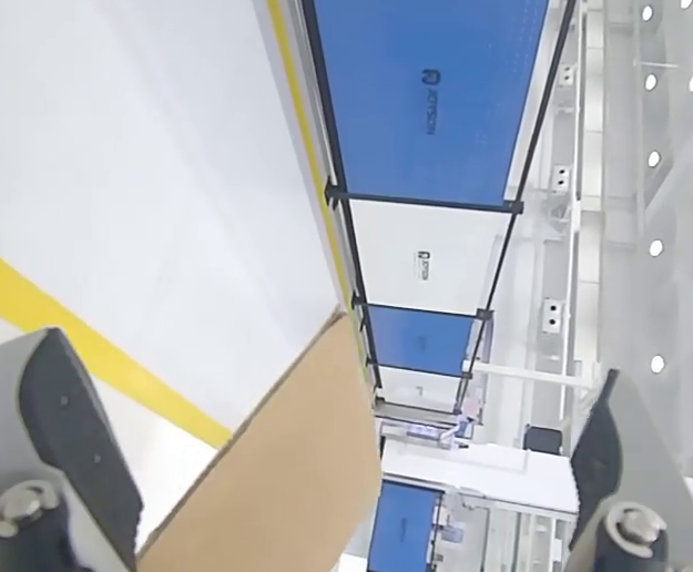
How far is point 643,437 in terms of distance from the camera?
0.097 metres

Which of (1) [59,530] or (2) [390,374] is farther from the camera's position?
(2) [390,374]

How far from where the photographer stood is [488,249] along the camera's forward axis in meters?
3.474

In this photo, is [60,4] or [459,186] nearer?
[60,4]

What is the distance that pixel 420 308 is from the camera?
4325 millimetres

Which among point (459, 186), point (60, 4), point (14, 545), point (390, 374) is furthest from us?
point (390, 374)

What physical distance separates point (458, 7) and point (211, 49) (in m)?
0.977

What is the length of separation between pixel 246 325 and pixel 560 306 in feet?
15.797

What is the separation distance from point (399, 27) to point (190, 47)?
978 mm

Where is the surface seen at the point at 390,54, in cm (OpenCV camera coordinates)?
(19.0, -99.2, 239.6)

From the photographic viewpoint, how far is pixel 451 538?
21.080 feet

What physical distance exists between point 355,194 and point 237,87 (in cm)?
134.4

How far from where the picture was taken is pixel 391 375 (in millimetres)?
5575

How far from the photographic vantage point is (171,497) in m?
0.486

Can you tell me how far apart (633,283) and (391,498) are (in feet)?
12.479

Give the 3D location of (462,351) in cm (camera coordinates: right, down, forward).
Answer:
(105.8, 60.0, 479.0)

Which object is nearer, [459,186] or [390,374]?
[459,186]

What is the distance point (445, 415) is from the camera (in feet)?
19.953

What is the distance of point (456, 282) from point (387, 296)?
0.617 meters

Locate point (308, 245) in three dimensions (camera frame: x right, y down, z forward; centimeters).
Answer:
(-21.6, -23.3, 314.5)

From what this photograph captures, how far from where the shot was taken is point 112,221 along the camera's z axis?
1.370m

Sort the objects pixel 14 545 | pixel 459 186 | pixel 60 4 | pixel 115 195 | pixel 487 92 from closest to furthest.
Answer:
pixel 14 545 < pixel 60 4 < pixel 115 195 < pixel 487 92 < pixel 459 186

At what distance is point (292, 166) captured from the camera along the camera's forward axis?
2.718 meters
